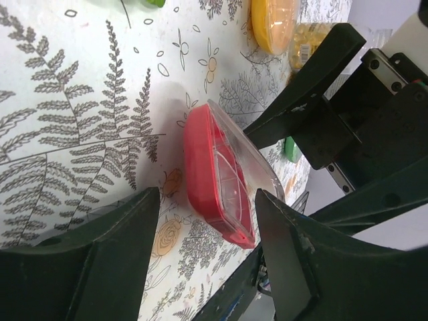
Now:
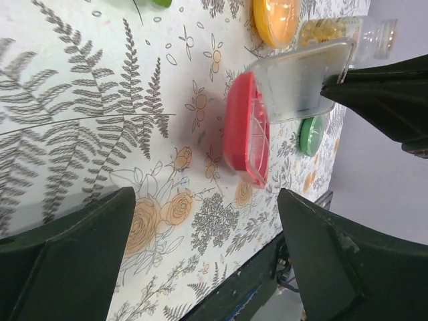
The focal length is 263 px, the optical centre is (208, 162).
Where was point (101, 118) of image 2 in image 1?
[77, 148]
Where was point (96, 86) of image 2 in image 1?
[70, 109]
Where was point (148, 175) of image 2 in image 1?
hidden
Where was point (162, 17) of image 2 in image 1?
[154, 18]
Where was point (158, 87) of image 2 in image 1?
[147, 103]
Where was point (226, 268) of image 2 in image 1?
[211, 287]
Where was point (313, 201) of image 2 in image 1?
[292, 203]
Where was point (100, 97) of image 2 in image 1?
[75, 123]
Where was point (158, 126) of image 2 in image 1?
[146, 150]
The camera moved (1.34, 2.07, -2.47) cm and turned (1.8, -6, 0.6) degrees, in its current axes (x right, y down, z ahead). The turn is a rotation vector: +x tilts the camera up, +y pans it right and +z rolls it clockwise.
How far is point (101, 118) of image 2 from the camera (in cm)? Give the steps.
Same point in image 1: (77, 148)
Lens distortion: small
Without the rotation = (77, 148) rotated by (-1.8, 6, -0.6) degrees = (110, 158)
Shift in y = 158 − 118 = 40 px
Pixels from centre = 158 − 162 = -4 px
Depth = (focal length × move down − pixels from centre × move ahead) / shift = (263 × 2.07 − (-4) × (-2.47)) / 40 = (544.41 − 9.88) / 40 = 534.53 / 40 = 13.4 cm
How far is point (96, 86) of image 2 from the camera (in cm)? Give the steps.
Same point in image 1: (70, 109)
Lens distortion: small
Without the rotation = (70, 109) rotated by (-1.8, 6, -0.6) degrees = (104, 121)
Shift in y = 121 − 86 = 35 px
Pixels from centre = 121 − 162 = -41 px
Depth = (focal length × move down − pixels from centre × move ahead) / shift = (263 × 2.07 − (-41) × (-2.47)) / 35 = (544.41 − 101.27) / 35 = 443.14 / 35 = 12.7 cm
